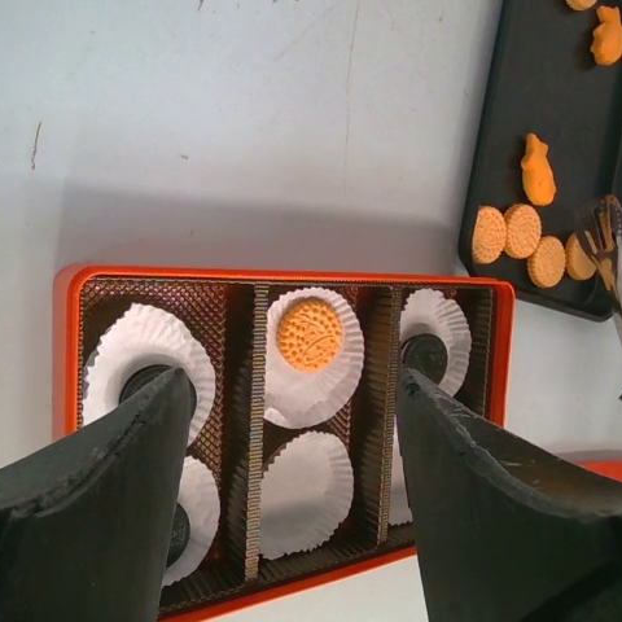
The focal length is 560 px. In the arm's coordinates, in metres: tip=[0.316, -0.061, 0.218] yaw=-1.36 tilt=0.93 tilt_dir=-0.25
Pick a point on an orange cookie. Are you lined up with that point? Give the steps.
Orange cookie: pixel (311, 331)
Where the gripper would land if lowered straight down: (117, 322)
Error right in the picture ~ 0.128 m
Error up in the picture ~ -0.013 m
Picture right, in the arm's axes = (cos(yaw), sin(yaw)) = (cos(-1.36), sin(-1.36)) = (0.209, -0.978)
Picture up, in the arm's axes = (-sin(yaw), cos(yaw)) = (0.978, 0.209)
Move = error right * picture right + error up * picture up = 0.128 * (0.209, -0.978) + (-0.013) * (0.978, 0.209) = (0.014, -0.128) m
New position = tip + move = (0.316, -0.061) + (0.014, -0.128) = (0.330, -0.189) m
Length of the move = sqrt(0.014**2 + (-0.128)**2) = 0.129 m
Lined up (within 0.02 m)? 0.129 >= 0.02, so no
